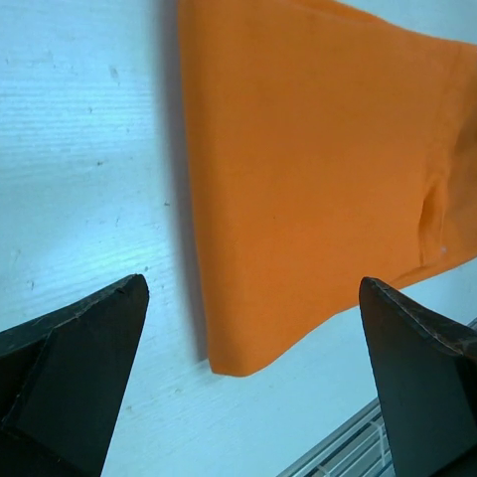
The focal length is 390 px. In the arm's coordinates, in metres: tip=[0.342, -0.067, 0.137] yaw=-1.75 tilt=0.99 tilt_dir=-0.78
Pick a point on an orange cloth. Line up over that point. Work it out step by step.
Orange cloth: pixel (354, 138)
Where the gripper would land: (133, 251)
Offset right in the picture ≈ 0.179 m
Offset up in the picture ≈ 0.081 m
Picture right, in the arm's axes = (cos(yaw), sin(yaw)) = (cos(-1.75), sin(-1.75)) = (-0.178, -0.984)
Picture up, in the arm's axes = (-sin(yaw), cos(yaw)) = (0.984, -0.178)
Move = offset right * picture right + offset up * picture up = 0.179 * (-0.178, -0.984) + 0.081 * (0.984, -0.178) = (0.048, -0.191) m
Goal = tip + move = (0.342, -0.067) + (0.048, -0.191) = (0.390, -0.258) m
Length of the move = sqrt(0.048^2 + (-0.191)^2) = 0.197 m
Lined up before the move (within 0.02 m)? 0.197 >= 0.02, so no
